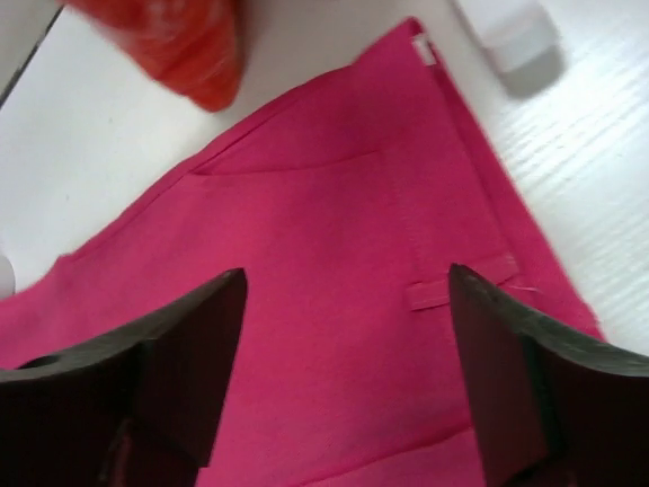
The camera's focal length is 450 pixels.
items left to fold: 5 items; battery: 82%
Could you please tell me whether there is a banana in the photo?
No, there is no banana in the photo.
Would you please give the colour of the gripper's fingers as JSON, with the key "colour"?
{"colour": "black"}
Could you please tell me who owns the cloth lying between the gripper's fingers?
I'm sorry, but the photo can't show who owns the cloth.
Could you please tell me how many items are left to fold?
There are 5 items left to fold.
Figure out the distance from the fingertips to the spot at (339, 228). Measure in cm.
9.0 cm
